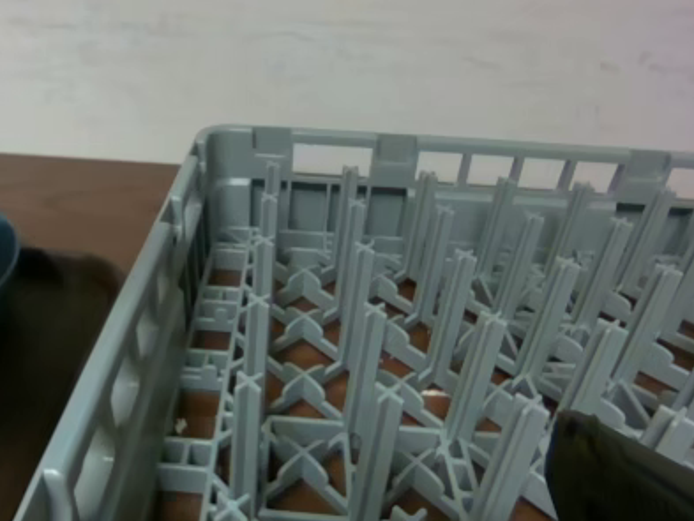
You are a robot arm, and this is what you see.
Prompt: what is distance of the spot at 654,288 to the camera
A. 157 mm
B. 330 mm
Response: B

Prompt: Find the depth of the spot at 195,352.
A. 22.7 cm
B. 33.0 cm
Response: B

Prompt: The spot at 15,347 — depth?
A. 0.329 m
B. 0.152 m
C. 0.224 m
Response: A

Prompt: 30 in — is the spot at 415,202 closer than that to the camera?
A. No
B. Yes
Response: B

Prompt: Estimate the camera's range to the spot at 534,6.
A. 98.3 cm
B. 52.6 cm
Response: B

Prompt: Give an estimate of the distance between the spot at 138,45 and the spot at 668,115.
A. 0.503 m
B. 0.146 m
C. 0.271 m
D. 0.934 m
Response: A

